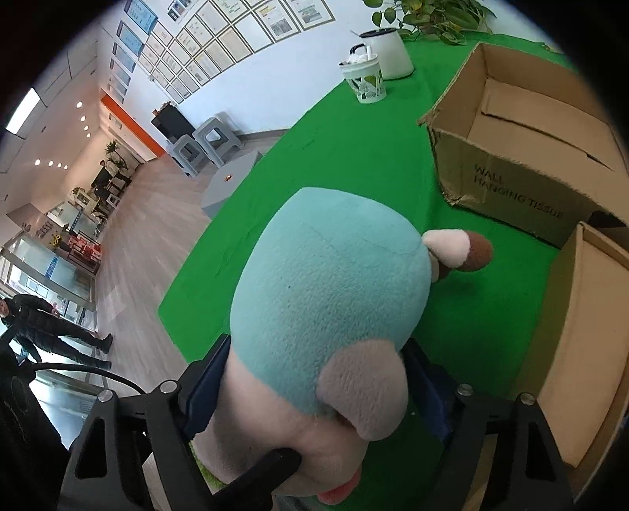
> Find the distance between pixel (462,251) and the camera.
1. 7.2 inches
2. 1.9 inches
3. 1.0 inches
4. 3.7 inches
4.
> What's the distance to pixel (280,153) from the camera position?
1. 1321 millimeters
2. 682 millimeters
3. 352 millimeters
3.
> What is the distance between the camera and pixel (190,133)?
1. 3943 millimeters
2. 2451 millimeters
2.
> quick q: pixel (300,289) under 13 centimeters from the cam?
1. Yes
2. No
1.
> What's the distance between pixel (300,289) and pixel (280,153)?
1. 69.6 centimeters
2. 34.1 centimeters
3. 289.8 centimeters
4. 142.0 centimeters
2.
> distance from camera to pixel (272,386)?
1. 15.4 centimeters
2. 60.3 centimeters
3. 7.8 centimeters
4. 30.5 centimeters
3.
